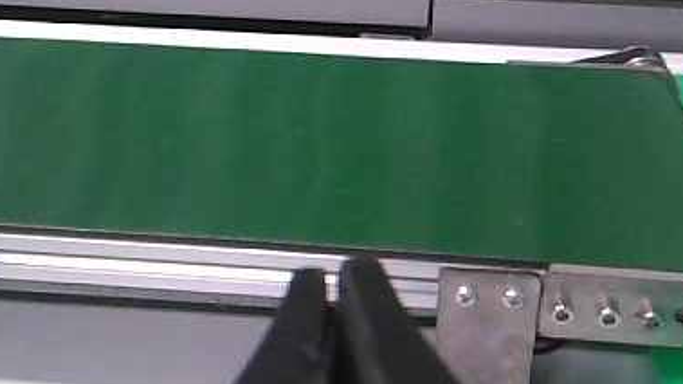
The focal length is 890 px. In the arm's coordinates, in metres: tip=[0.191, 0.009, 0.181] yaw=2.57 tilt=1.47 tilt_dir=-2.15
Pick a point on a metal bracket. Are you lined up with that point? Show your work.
Metal bracket: pixel (491, 336)
Where the gripper would land if lowered straight down: below the picture
Offset right in the picture: about 0.055 m
Offset up in the picture: about 0.146 m
Picture right, in the arm's axes = (cos(yaw), sin(yaw)) = (cos(2.57), sin(2.57)) = (-0.841, 0.541)
Picture up, in the arm's axes = (-sin(yaw), cos(yaw)) = (-0.541, -0.841)
Move = offset right * picture right + offset up * picture up = 0.055 * (-0.841, 0.541) + 0.146 * (-0.541, -0.841) = (-0.125, -0.093) m
Target = tip + move = (0.191, 0.009) + (-0.125, -0.093) = (0.066, -0.084) m
Distance to move = sqrt((-0.125)^2 + (-0.093)^2) = 0.156 m
Lined up (within 0.02 m)? 0.156 >= 0.02, so no
